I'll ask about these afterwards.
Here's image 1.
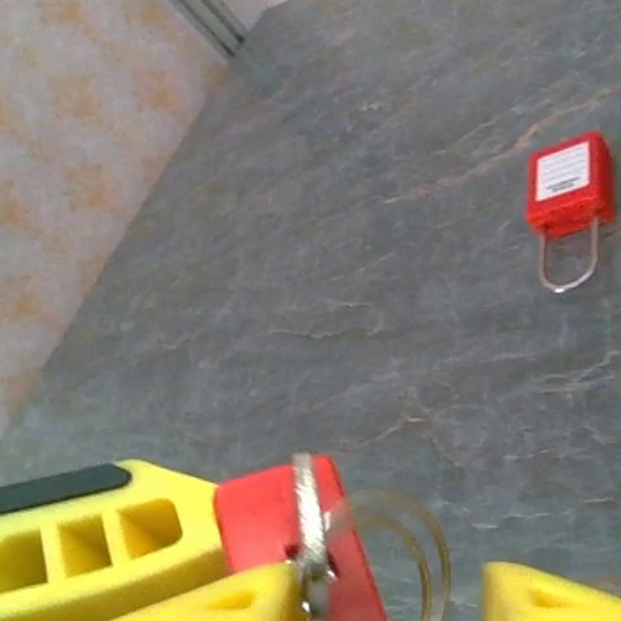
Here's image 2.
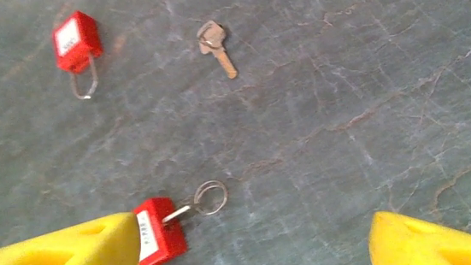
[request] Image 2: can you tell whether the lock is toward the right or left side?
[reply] Left
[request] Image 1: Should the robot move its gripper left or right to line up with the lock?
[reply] Right
